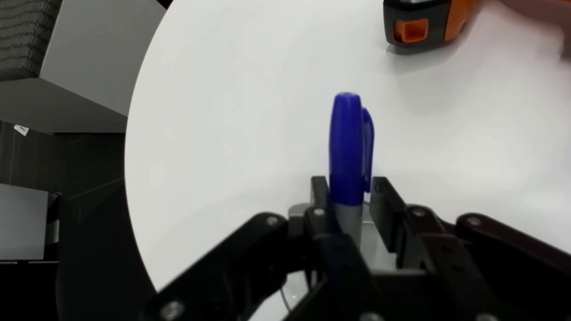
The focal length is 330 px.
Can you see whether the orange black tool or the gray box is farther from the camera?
the gray box
